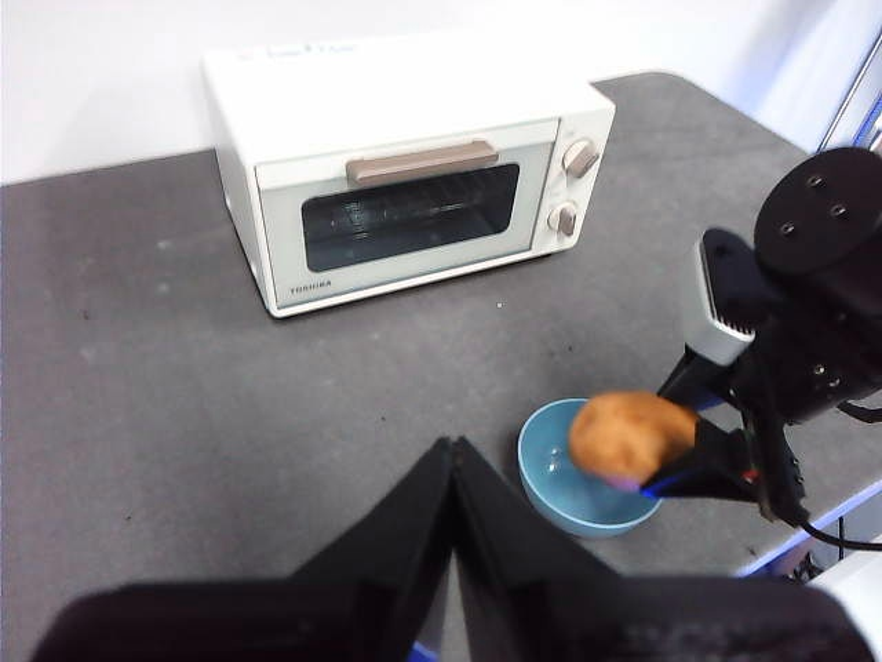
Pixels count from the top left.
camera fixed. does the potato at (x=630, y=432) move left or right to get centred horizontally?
left

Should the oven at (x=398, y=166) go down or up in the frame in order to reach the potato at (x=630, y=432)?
down

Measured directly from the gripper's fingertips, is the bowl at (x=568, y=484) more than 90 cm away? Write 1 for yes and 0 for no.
0

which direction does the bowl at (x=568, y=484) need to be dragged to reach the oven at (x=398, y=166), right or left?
left

